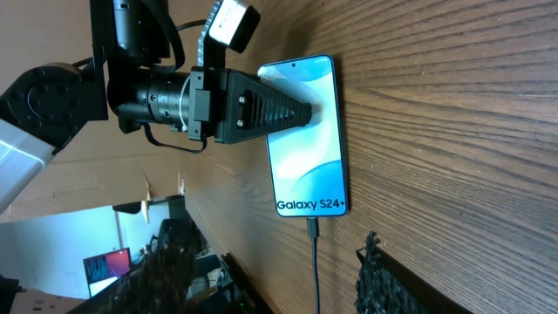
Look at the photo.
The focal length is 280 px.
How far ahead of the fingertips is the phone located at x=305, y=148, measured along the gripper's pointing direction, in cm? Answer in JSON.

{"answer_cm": 19.0}

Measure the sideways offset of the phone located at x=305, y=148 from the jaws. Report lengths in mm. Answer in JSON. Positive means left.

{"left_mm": -28}

